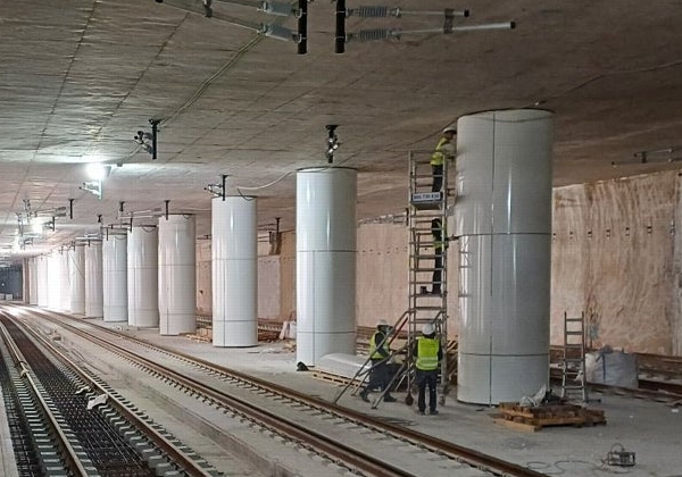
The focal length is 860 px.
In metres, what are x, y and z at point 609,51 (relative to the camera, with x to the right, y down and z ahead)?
(3.39, -2.36, 12.10)

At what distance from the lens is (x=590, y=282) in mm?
27883

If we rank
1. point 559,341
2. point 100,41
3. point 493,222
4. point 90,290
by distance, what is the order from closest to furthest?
point 100,41 → point 493,222 → point 559,341 → point 90,290

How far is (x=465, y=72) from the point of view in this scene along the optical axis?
1285 centimetres

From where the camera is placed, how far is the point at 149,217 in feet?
124

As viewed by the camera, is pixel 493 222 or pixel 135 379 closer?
pixel 493 222

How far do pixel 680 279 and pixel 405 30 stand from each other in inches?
671

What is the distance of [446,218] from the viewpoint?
15.7 m

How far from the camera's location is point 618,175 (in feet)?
85.8

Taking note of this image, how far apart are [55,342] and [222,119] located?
17.3 m

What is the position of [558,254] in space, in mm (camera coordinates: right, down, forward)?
(6982, 625, 29650)

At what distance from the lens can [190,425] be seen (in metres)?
13.7

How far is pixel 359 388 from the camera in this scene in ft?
52.9

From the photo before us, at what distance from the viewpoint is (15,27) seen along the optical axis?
397 inches

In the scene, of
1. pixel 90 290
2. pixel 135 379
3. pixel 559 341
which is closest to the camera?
pixel 135 379

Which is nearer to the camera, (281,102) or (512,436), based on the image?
(512,436)

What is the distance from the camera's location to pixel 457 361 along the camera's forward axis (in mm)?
16367

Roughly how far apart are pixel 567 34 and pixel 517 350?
539 centimetres

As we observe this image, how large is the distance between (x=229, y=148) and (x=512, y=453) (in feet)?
36.9

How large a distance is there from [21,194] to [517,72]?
68.2ft

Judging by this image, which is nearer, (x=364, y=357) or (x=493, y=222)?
(x=493, y=222)

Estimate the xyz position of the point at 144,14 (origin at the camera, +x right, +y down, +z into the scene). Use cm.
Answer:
(-224, -254, 989)

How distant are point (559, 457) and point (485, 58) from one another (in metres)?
5.28
